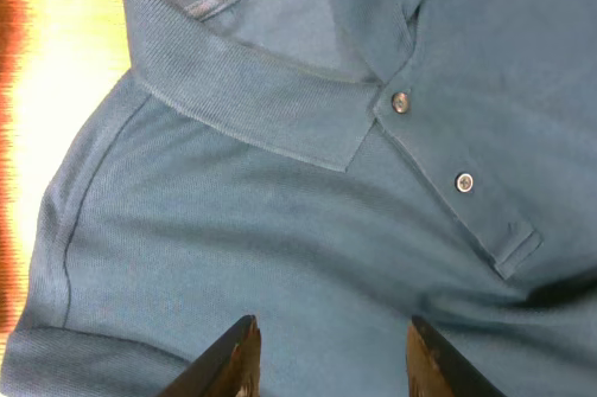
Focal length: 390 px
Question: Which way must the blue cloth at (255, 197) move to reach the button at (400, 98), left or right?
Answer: right

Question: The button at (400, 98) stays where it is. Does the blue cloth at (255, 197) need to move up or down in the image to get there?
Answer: up

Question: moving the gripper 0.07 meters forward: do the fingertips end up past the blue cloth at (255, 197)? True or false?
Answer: false

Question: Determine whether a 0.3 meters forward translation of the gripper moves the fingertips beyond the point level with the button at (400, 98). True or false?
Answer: true

